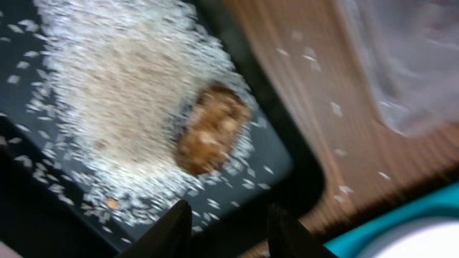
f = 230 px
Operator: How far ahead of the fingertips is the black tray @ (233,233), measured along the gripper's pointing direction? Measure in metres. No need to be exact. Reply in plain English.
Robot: Counting only the direction the gripper points, the black tray @ (233,233) is ahead of the jaw tips by 0.07 m.
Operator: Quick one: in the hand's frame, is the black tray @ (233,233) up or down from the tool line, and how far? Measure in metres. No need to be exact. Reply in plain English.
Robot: For the arm to point straight at the black tray @ (233,233), its up/down shift in the gripper frame is 0.09 m down.
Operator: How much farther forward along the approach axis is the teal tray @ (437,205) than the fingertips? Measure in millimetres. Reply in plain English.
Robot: Measured along the approach axis, the fingertips are short of the teal tray @ (437,205) by 94 mm.
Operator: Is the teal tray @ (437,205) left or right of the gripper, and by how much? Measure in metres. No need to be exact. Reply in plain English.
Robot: The arm's lateral step to align the jaws with the teal tray @ (437,205) is 0.20 m right.
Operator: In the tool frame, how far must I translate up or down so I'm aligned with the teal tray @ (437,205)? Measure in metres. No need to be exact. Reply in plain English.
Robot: For the arm to point straight at the teal tray @ (437,205), its up/down shift in the gripper's own frame is 0.09 m down.
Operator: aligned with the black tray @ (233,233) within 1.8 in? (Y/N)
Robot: N
